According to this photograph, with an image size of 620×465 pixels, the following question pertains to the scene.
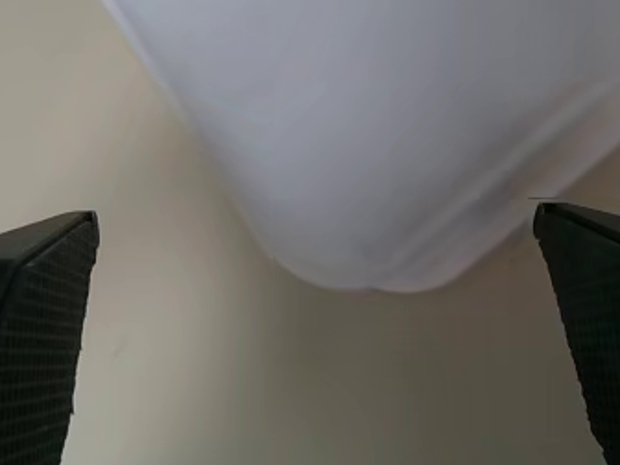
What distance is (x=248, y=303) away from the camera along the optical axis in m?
0.13

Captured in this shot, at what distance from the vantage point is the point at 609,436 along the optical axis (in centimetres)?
8.6

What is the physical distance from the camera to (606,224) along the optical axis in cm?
8.8

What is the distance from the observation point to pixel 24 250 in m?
0.08

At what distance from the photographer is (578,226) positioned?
9.2cm

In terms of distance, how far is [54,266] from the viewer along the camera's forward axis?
82mm

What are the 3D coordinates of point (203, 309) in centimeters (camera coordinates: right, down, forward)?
(-1.9, 1.4, 13.3)

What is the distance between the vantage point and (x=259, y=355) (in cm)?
12.6

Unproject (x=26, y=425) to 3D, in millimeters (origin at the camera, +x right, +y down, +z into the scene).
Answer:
(-28, 19, 72)

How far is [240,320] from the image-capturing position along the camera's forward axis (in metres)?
0.13

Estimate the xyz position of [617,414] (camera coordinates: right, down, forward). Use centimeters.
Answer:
(3.4, 2.0, 8.5)

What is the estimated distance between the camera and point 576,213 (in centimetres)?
9.4
